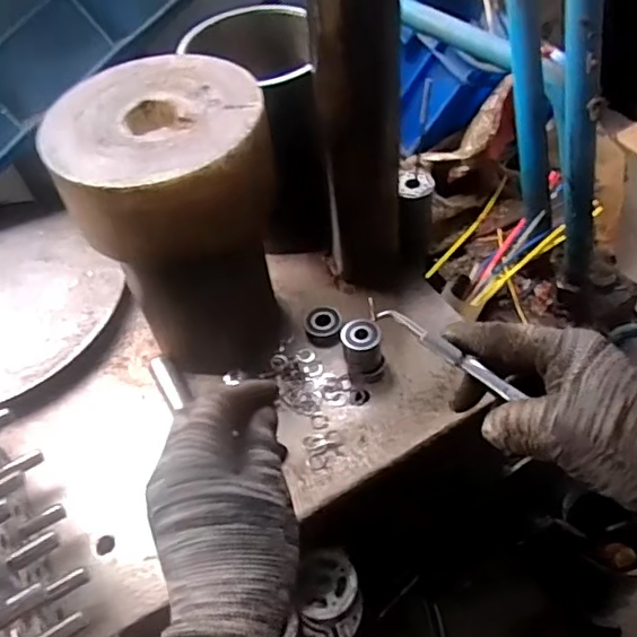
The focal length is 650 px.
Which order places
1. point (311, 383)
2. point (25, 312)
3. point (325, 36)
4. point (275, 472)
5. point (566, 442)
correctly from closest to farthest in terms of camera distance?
point (566, 442), point (275, 472), point (325, 36), point (311, 383), point (25, 312)

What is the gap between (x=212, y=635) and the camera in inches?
12.33

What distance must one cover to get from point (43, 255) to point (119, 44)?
0.218 m

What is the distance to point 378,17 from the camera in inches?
16.64

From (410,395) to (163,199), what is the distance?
254mm

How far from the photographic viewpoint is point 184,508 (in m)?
0.335

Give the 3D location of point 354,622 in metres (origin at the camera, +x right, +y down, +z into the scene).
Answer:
(0.044, 0.377, 0.794)

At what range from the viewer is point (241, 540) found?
1.075 feet

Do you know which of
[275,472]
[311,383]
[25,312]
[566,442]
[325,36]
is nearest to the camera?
[566,442]

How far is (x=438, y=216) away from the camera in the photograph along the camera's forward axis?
29.83 inches

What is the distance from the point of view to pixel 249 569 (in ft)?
1.064

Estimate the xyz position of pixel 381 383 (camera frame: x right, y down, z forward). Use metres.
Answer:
(0.052, 0.054, 0.539)

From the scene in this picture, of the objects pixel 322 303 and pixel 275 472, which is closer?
pixel 275 472

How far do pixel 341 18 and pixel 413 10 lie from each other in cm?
30.6

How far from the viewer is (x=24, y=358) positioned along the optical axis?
56.2cm

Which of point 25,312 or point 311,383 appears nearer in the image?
point 311,383

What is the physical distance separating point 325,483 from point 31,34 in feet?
1.646

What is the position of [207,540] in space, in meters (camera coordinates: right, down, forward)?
(-0.057, 0.113, 0.328)

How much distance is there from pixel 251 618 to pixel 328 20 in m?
0.357

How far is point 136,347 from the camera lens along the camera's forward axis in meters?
0.584

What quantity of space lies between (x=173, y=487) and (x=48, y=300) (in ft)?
1.097

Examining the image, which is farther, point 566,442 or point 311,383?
point 311,383

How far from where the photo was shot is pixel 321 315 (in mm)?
577
